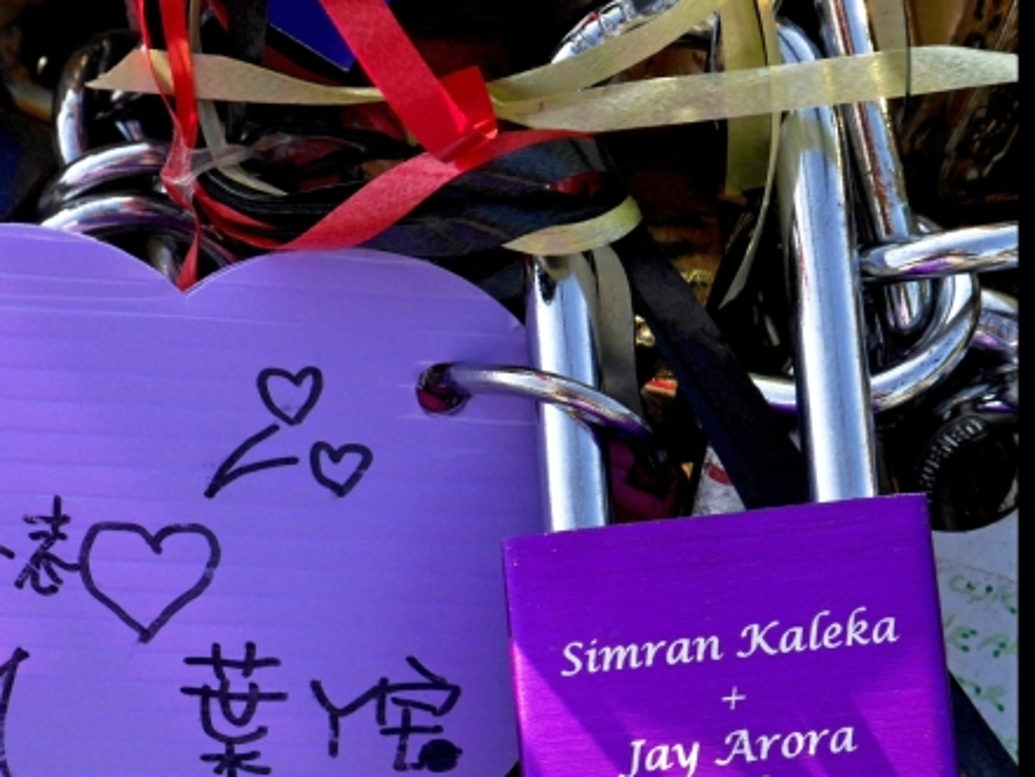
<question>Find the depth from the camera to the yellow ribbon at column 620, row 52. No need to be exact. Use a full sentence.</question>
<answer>The yellow ribbon at column 620, row 52 lies at roughly 20cm from the camera.</answer>
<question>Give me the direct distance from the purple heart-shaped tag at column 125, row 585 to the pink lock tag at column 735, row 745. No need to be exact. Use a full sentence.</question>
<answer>A straight line from the purple heart-shaped tag at column 125, row 585 to the pink lock tag at column 735, row 745 would be 6cm long.</answer>
